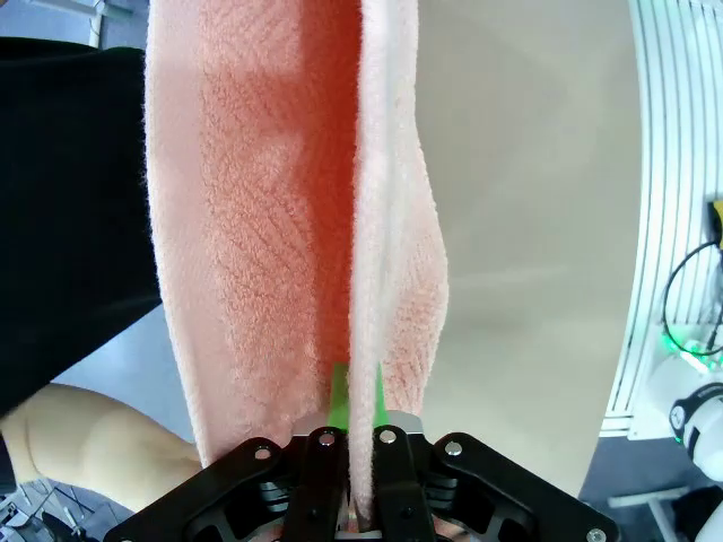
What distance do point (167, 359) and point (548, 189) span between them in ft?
5.932

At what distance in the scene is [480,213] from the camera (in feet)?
1.559

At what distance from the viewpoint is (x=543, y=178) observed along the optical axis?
0.448 m

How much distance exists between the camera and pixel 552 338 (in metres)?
0.495

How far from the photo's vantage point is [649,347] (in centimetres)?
59.9

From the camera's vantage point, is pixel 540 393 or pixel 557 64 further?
pixel 540 393

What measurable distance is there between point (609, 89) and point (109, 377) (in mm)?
2384

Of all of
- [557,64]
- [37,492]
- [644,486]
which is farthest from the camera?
[37,492]

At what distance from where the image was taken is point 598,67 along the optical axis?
396 millimetres

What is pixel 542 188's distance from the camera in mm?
451

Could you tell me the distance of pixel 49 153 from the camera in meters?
0.310

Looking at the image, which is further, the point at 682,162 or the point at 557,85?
the point at 682,162

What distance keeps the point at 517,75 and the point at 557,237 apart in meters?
0.203

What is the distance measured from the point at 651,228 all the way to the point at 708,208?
13.5 cm

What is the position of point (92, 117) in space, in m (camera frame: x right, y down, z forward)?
(-0.293, -0.174, 0.356)

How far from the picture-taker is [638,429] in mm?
630

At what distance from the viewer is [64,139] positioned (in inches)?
12.82

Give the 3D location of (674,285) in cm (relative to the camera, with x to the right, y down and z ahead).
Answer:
(54.3, 1.2, 56.2)

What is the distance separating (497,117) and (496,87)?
38 mm

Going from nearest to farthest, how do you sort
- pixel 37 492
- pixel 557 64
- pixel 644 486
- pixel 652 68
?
pixel 557 64 → pixel 652 68 → pixel 644 486 → pixel 37 492

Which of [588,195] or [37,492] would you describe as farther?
[37,492]

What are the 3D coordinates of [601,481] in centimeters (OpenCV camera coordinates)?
(118.6, 100.3, 159.8)

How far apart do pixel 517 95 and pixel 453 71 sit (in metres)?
0.082
